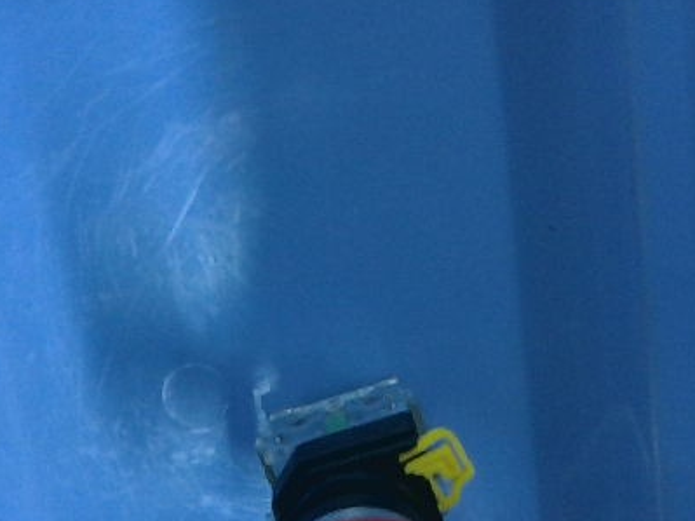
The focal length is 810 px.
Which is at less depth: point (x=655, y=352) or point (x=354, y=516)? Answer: point (x=354, y=516)
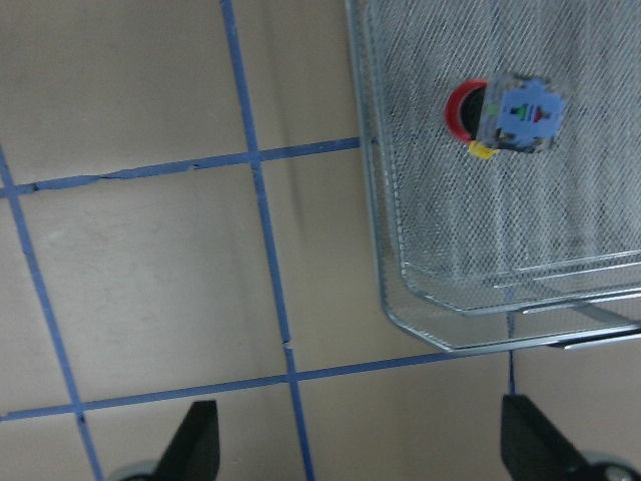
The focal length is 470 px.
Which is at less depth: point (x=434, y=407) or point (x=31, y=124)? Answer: point (x=31, y=124)
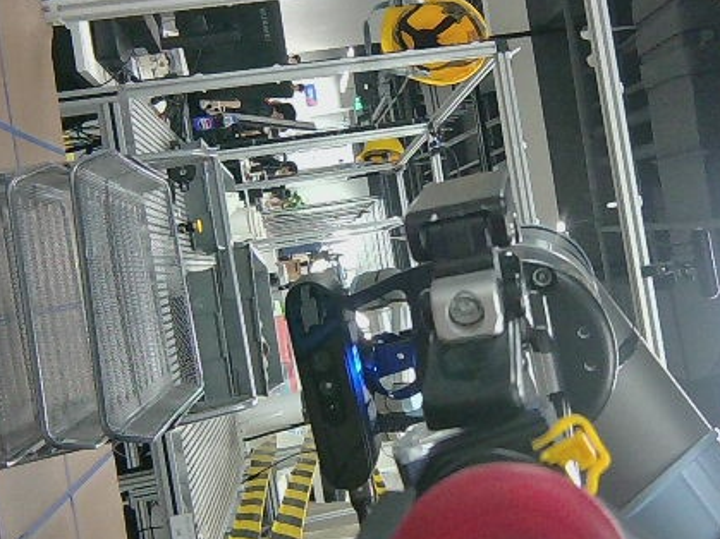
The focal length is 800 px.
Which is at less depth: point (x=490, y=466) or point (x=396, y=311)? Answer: point (x=490, y=466)
